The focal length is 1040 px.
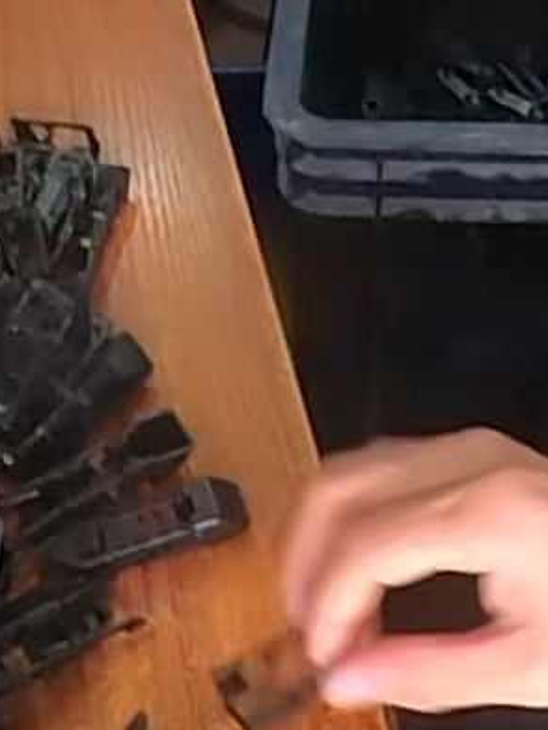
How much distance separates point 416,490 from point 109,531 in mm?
109

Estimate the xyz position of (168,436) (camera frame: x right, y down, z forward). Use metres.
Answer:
(-0.036, 0.024, 0.356)

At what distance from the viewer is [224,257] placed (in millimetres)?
413

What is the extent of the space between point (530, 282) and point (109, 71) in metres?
0.225

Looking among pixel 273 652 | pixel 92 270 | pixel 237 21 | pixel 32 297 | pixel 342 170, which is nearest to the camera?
pixel 273 652

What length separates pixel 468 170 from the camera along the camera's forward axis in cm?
43.8

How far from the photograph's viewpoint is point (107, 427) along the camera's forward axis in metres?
0.366

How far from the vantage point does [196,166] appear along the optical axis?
1.445ft

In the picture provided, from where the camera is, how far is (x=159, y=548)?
1.106 ft

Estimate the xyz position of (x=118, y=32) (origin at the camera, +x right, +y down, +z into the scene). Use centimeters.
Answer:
(-7.6, -16.3, 50.0)

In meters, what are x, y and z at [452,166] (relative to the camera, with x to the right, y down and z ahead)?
(0.075, -0.084, 0.438)

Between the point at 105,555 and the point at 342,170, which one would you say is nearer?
the point at 105,555

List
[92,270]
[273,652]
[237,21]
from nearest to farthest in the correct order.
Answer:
1. [273,652]
2. [92,270]
3. [237,21]

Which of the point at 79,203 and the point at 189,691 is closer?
the point at 189,691

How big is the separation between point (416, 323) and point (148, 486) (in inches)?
8.90

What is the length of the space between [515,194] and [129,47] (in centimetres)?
19.6

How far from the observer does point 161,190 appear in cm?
43.5

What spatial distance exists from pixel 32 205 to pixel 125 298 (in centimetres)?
5.6

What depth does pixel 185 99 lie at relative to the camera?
0.471 meters

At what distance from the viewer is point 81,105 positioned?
0.462m

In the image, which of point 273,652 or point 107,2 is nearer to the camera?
point 273,652

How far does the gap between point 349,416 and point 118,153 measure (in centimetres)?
22.4

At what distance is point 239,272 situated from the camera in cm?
40.7
